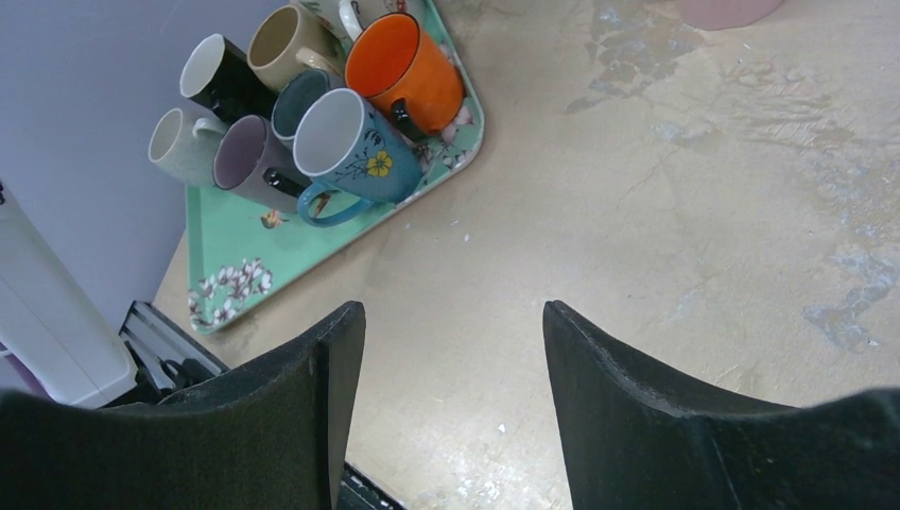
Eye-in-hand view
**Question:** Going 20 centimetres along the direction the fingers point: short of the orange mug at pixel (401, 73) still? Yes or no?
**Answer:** yes

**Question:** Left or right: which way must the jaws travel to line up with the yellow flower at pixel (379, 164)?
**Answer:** To grasp the yellow flower at pixel (379, 164), the jaws have to slide left.

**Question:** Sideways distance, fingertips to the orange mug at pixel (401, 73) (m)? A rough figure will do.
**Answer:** To be in line with the orange mug at pixel (401, 73), the fingertips should slide 0.05 metres left.

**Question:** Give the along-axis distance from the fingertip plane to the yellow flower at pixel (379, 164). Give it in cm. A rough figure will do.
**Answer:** Only counting the approach direction, the yellow flower at pixel (379, 164) is forward of the fingertip plane by 23 centimetres.

